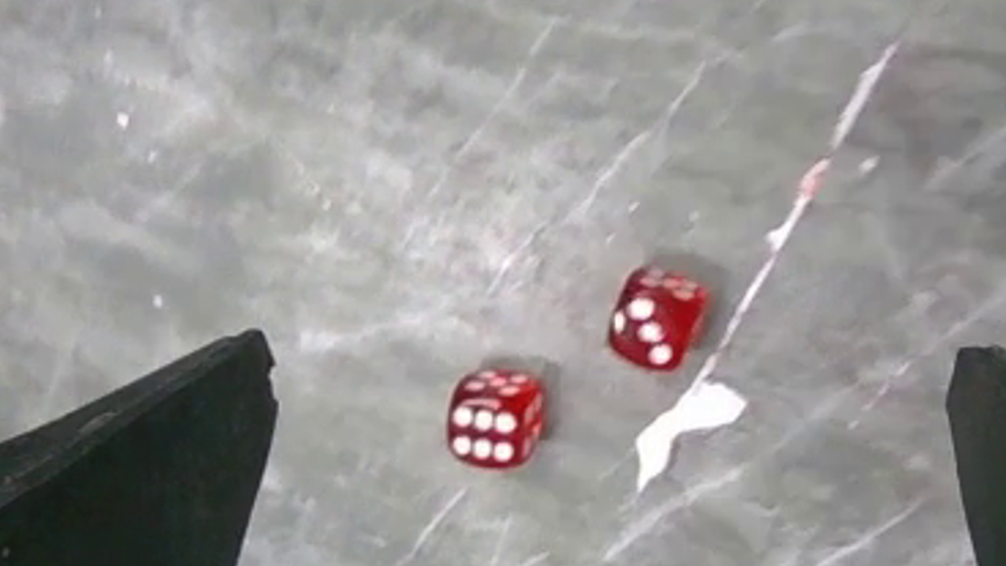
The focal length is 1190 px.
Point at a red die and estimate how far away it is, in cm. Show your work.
Pixel: (665, 302)
Edges: (642, 366), (672, 275)
Size in pixels = √((672 − 642)² + (366 − 275)²) = 96 px
Physical size ≈ 2.0 cm
Depth = focal length × physical size ÷ size in pixels = 1190 × 2.0 ÷ 96 = 24.8 cm
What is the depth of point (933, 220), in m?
0.25
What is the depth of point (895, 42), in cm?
24.8
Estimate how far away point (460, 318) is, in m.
0.28
